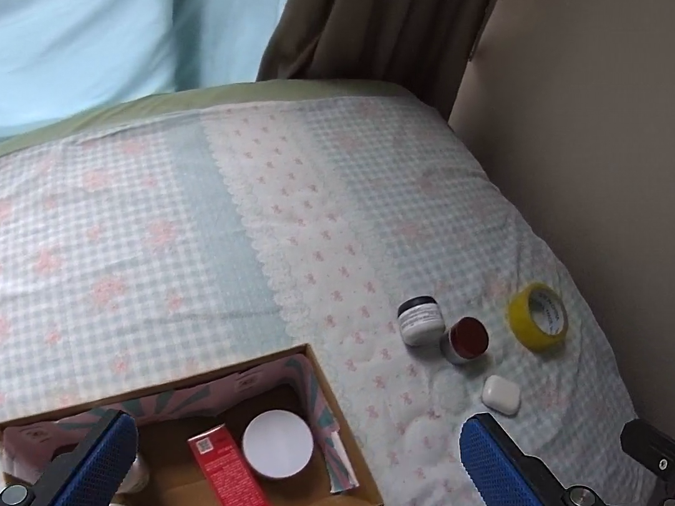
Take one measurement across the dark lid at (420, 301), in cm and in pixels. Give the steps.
Actual size ≈ 4.8 cm
Edges: (397, 309), (433, 297)
Size in pixels = √((433 - 397)² + (309 - 297)²) = 38 px
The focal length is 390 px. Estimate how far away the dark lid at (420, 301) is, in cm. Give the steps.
Depth = focal length × actual size / size in pixels = 390 × 4.8 / 38 = 49.3 cm
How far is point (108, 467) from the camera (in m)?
0.088
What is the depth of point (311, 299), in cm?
48.3
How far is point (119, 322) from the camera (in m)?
0.425
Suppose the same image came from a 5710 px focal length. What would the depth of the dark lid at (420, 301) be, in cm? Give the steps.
Depth = focal length × actual size / size in pixels = 5710 × 4.8 / 38 = 721.3 cm
